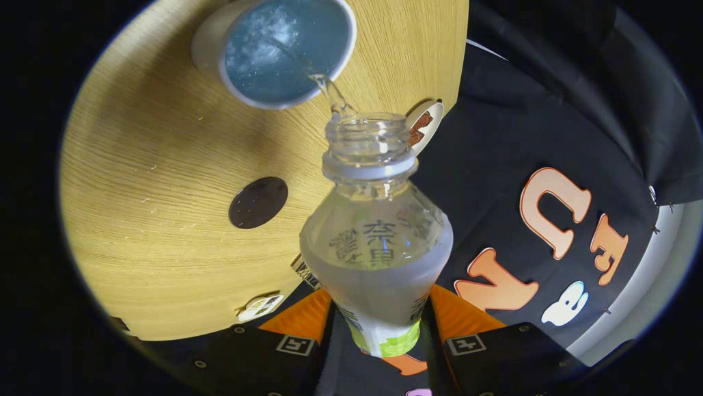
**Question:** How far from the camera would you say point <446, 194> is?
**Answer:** 64.9 cm

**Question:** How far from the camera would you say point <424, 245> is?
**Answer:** 7.4 cm

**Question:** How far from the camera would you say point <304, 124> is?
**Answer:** 26.6 cm

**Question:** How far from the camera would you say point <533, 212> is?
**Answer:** 54.8 cm

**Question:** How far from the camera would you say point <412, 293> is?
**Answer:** 7.8 cm

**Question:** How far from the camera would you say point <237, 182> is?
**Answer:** 26.0 cm

